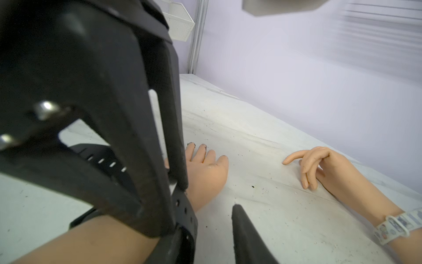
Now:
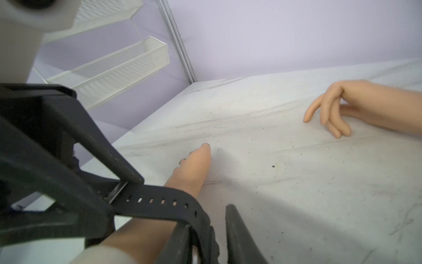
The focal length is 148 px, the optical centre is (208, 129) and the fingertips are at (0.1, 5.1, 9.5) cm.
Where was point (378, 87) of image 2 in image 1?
[352, 166]
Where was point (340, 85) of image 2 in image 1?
[328, 150]
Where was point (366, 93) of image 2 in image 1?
[343, 166]
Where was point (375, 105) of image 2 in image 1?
[345, 178]
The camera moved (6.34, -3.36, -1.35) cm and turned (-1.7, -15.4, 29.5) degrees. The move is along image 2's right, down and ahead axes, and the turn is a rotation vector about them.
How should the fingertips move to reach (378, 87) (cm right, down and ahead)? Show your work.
Match in image 1: (352, 166)
Lens distortion: small
With the camera's turn undone = (352, 166) rotated by (1.7, 15.4, -29.5) degrees = (458, 56)
Shift in x = 458 − 378 = 80 px
Pixels from centre = 458 − 208 = 250 px
Depth = (focal length × move right − pixels from centre × move ahead) ÷ shift = (148 × 6.34 − 250 × (-1.35)) ÷ 80 = (938.32 − (-337.5)) ÷ 80 = 1275.82 ÷ 80 = 15.9 cm
Right of the camera ≈ 18.4 cm
Down from the camera ≈ -4.2 cm
From the fingertips = (right, down, depth) − fingertips = (18.4, -4.2, 15.9) − (0.1, 5.1, 9.5) = (18.3, -9.3, 6.4) cm
Between the fingers? no
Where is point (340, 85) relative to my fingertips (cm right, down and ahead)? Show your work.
Match in image 1: (328, 150)
Lens distortion: small
With the camera's turn undone = (328, 150) rotated by (1.7, 15.4, -29.5) degrees = (405, 57)
Shift in x = 405 − 340 = 65 px
Pixels from centre = 405 − 208 = 197 px
Depth = (focal length × move right − pixels from centre × move ahead) ÷ shift = (148 × 6.34 − 197 × (-1.35)) ÷ 65 = (938.32 − (-265.95)) ÷ 65 = 1204.27 ÷ 65 = 18.5 cm
Right of the camera ≈ 16.6 cm
Down from the camera ≈ -5.1 cm
From the fingertips = (right, down, depth) − fingertips = (16.6, -5.1, 18.5) − (0.1, 5.1, 9.5) = (16.5, -10.2, 9.0) cm
Between the fingers? no
